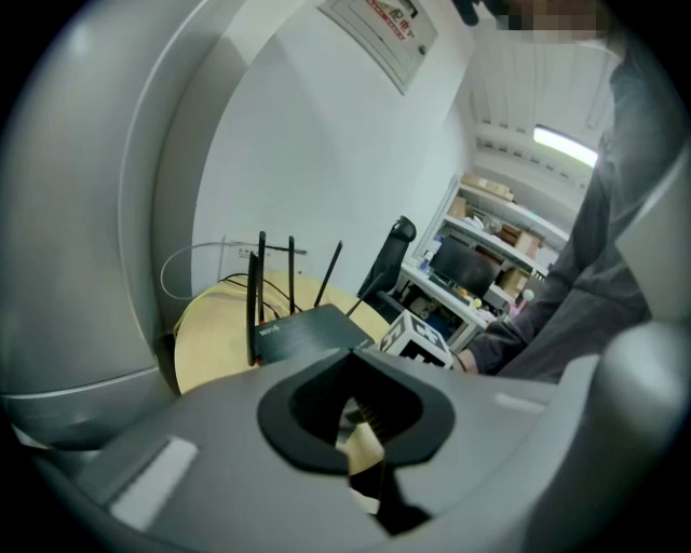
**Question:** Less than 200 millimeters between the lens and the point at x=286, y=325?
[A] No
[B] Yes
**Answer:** [A] No

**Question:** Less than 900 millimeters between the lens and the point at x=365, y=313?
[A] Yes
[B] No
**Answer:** [A] Yes

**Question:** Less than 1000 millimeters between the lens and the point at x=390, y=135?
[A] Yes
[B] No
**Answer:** [A] Yes

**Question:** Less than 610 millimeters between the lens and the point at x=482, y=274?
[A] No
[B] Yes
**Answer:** [A] No

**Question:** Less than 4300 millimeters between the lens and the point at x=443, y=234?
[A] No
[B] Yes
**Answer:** [B] Yes

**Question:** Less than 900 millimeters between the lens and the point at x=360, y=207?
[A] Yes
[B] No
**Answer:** [A] Yes

